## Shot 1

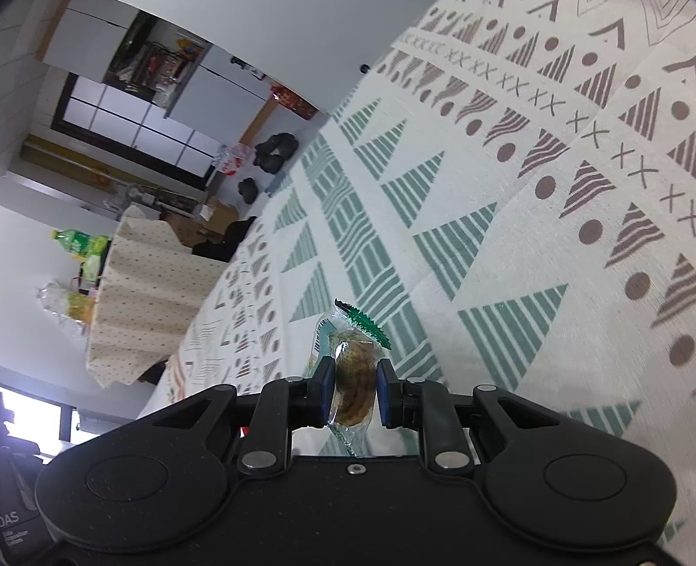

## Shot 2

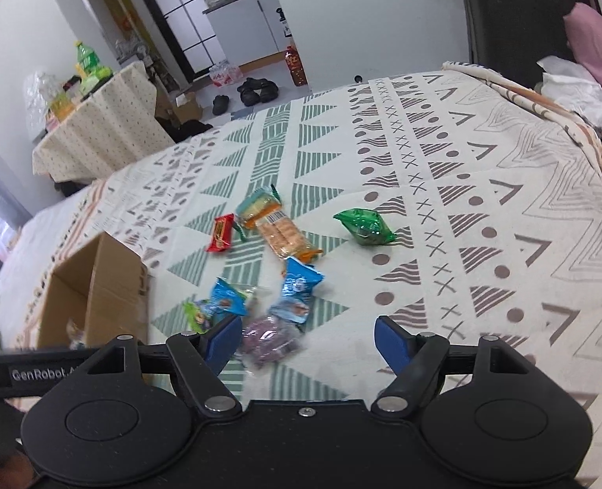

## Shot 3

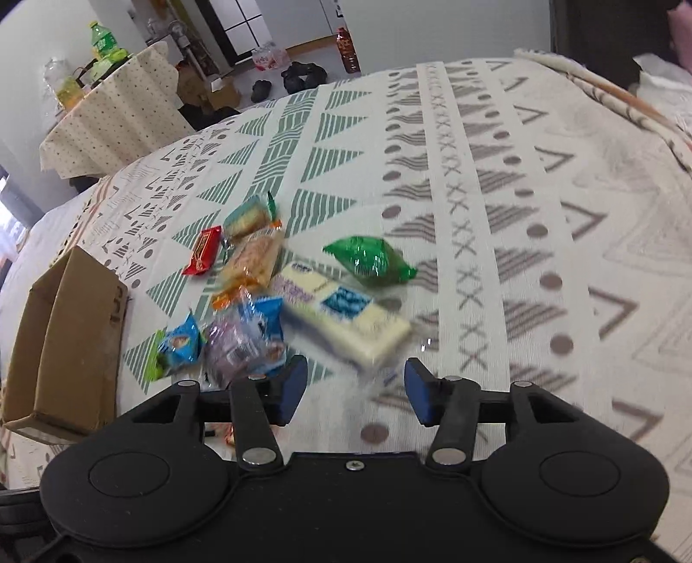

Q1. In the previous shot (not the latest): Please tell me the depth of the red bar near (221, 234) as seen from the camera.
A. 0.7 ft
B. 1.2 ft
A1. B

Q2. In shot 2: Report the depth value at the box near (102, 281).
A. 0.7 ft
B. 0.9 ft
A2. B

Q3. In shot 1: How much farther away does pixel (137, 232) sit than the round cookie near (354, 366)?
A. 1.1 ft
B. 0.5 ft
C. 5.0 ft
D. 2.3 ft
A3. D

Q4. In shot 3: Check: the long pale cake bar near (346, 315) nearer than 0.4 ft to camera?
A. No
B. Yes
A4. A

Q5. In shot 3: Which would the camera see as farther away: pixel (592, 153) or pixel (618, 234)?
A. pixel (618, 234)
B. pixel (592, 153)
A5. B

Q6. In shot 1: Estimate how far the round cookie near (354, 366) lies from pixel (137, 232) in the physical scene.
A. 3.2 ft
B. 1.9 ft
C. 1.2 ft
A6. A

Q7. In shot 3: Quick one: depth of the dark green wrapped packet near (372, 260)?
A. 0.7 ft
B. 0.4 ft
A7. A

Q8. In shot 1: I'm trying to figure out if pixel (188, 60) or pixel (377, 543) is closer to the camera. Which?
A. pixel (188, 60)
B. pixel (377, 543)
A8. B

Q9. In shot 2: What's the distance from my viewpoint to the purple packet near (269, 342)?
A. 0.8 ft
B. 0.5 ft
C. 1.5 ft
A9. A

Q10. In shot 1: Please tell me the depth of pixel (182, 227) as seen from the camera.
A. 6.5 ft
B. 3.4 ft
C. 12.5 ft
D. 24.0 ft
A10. A

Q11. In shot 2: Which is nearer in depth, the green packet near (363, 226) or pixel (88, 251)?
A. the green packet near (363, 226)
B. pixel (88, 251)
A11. A

